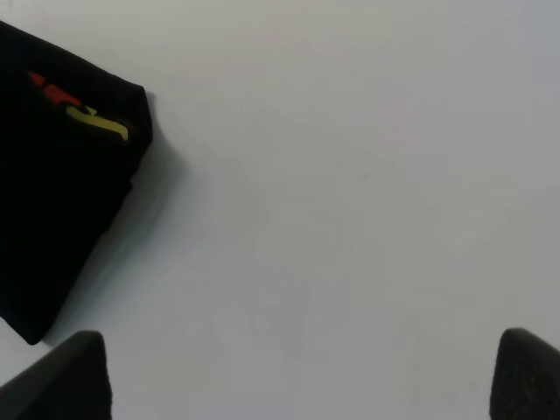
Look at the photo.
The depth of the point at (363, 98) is 13.0 inches.
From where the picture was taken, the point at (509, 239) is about 12.2 inches away.
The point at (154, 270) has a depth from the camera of 13.0 inches.
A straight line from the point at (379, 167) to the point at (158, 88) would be 6.0 inches long.
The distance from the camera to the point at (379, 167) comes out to 12.8 inches.
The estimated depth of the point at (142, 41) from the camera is 13.9 inches.
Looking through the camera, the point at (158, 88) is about 13.7 inches away.
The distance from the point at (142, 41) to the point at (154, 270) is 6.0 inches.
